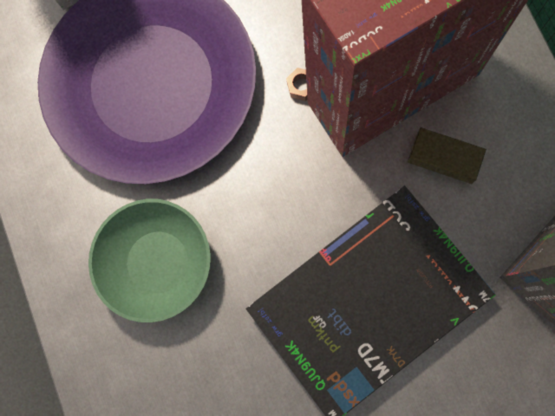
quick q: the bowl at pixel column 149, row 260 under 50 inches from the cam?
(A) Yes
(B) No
(A)
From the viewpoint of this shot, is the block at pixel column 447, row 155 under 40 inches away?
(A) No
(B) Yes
(B)
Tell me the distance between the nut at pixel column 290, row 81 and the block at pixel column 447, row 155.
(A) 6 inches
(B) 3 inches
(A)
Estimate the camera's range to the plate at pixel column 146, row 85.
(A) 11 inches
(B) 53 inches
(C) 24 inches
(C)
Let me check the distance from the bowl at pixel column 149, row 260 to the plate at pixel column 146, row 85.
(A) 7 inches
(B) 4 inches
(A)
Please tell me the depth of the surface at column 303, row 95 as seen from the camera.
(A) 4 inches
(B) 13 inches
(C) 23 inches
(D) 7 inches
(C)
